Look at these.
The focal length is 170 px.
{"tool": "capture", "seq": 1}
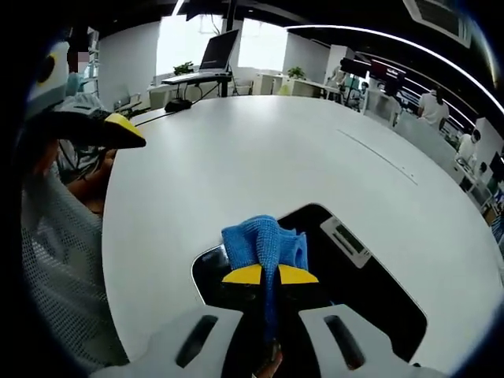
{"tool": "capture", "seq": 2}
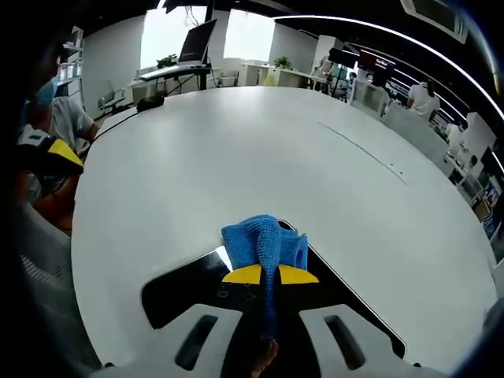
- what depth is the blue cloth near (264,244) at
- 11.1 cm
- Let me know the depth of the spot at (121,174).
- 18.5 cm
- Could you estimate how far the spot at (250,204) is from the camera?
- 17.8 cm
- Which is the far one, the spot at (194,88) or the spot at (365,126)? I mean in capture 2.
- the spot at (194,88)
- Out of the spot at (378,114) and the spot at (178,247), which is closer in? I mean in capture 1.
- the spot at (178,247)
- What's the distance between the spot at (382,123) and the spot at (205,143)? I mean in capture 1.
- 201.2 cm
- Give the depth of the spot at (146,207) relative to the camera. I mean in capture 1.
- 16.4 cm
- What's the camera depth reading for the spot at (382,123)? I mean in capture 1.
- 142.1 cm
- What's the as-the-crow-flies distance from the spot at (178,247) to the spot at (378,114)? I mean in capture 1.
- 218.2 cm
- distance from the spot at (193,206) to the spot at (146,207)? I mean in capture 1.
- 6.3 cm
